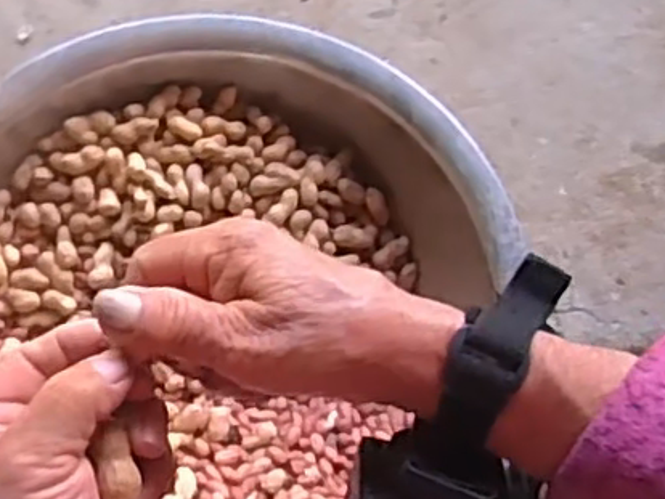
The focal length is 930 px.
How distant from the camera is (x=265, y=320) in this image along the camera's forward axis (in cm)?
32.2

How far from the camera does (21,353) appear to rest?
0.343 meters

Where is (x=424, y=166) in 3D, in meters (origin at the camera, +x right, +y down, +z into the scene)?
(0.071, -0.065, 0.721)

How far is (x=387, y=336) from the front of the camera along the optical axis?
12.70 inches

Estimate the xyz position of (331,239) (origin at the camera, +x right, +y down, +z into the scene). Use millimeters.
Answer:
(-1, -8, 703)

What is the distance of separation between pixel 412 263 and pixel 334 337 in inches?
16.45

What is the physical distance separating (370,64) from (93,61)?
0.199 meters

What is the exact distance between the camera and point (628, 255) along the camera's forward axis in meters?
0.768

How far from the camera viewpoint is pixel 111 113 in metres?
0.696

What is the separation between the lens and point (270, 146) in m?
0.711

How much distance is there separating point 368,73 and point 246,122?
0.105 metres

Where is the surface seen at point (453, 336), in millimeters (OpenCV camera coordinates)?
(42, 30, 324)

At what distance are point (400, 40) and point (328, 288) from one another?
0.550 metres

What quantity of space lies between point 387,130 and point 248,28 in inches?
5.35

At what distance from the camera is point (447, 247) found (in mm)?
725

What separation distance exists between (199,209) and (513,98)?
0.301m

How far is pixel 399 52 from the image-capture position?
0.833 meters

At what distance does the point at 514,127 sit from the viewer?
805mm
